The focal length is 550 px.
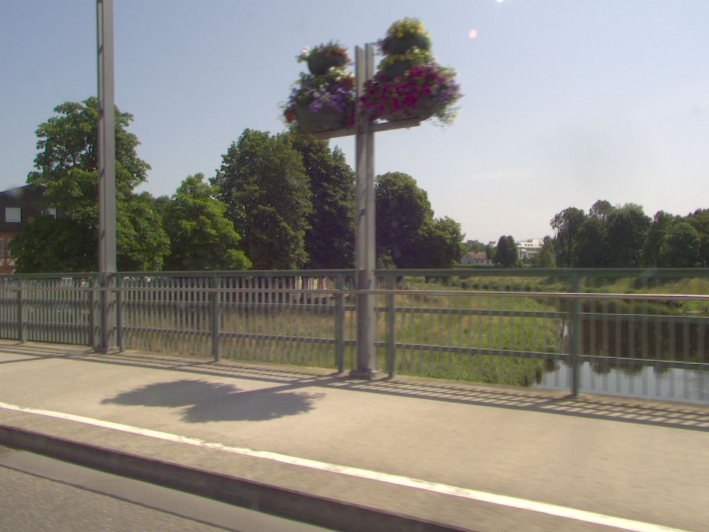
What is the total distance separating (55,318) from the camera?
998cm

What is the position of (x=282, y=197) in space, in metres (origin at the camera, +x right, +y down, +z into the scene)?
(-6.54, -5.91, 49.42)

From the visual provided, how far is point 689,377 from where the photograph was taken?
5077 mm

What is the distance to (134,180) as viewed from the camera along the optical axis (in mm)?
34661

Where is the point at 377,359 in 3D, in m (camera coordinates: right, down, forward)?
(0.29, 1.12, 6.75)

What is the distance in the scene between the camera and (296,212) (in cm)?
5049

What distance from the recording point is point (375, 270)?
22.5 feet

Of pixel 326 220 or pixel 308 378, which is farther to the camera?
pixel 326 220

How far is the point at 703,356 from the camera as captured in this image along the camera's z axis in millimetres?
5054

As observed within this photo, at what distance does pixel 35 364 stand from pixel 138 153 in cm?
3067

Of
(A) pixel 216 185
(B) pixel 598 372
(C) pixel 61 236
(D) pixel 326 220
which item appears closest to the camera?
(B) pixel 598 372

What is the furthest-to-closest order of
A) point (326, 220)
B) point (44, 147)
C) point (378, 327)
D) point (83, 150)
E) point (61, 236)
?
point (326, 220) > point (44, 147) > point (83, 150) > point (61, 236) > point (378, 327)

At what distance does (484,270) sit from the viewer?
6.10m

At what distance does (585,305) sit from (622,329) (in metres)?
0.41

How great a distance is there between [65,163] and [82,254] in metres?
7.80

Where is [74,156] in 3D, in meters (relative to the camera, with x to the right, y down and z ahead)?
(-18.90, -7.11, 36.68)

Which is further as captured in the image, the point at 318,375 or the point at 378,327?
the point at 318,375

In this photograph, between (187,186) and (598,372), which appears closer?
(598,372)

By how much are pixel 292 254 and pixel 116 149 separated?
4733cm

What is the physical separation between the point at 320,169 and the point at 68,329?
47.4 m

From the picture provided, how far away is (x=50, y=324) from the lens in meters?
9.99

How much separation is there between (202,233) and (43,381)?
35.1 m

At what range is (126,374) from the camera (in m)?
7.24
